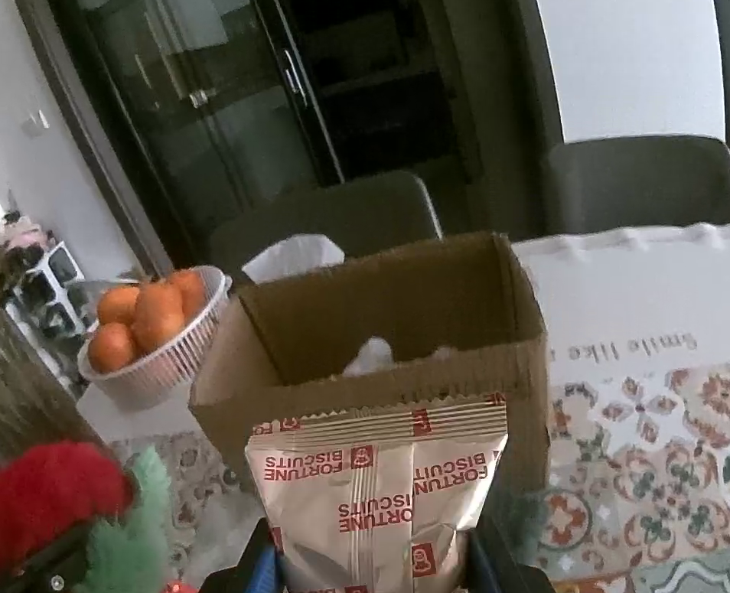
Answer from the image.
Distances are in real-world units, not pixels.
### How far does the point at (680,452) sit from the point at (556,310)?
23.0 centimeters

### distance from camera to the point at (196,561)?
35.6 centimeters

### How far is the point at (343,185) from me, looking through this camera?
72.0 centimeters

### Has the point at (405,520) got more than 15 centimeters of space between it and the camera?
no

